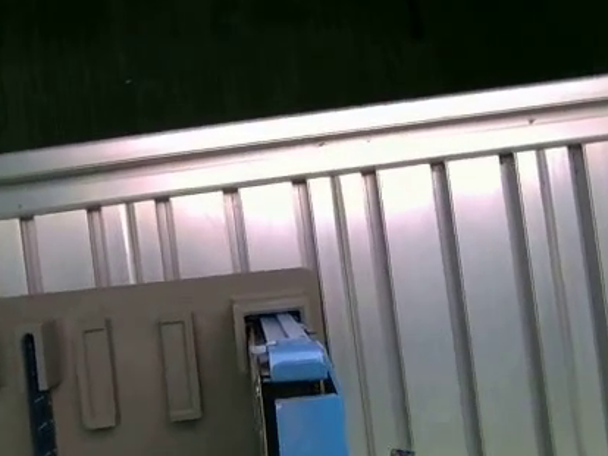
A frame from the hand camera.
Estimate the distance between the camera and point (124, 390). Report lengths in cm. Format: JSON
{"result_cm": 31}
quick q: point (276, 204) farther from cam than point (433, 3)? Format: JSON
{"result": false}
what is distance of point (47, 403) to the camera
Report lengths in cm. Format: JSON
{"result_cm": 30}
Can you tell if point (501, 418) is more than 17 cm away from the camera? Format: JSON
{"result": true}
Let me know the depth of point (232, 321). Report lengths in cm. Format: JSON
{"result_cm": 32}
Check: point (351, 288) nearer than 20 cm to camera? Format: JSON
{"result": false}
